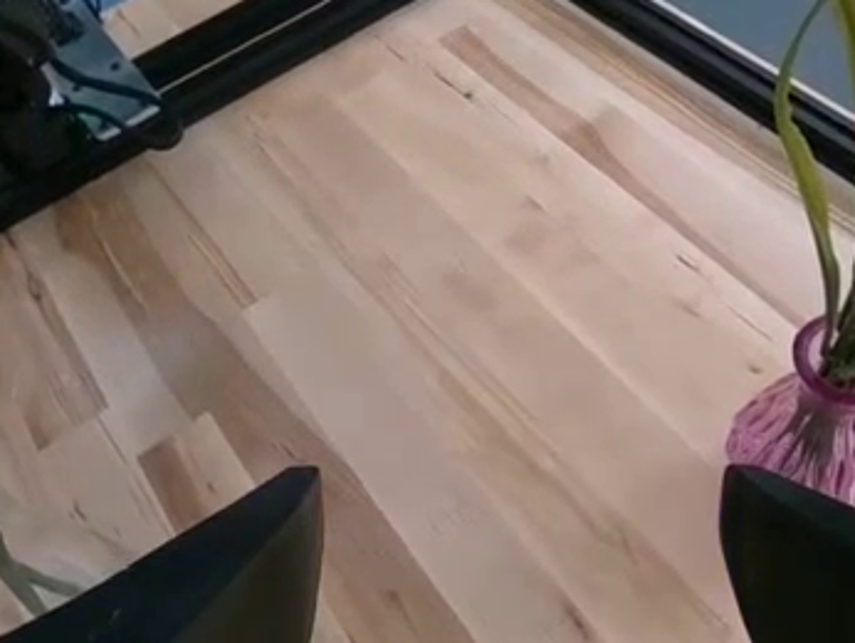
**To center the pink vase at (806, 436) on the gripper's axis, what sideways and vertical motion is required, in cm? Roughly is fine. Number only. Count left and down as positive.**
(-12, 8)

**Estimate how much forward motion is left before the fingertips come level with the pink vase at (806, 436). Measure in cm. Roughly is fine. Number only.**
18

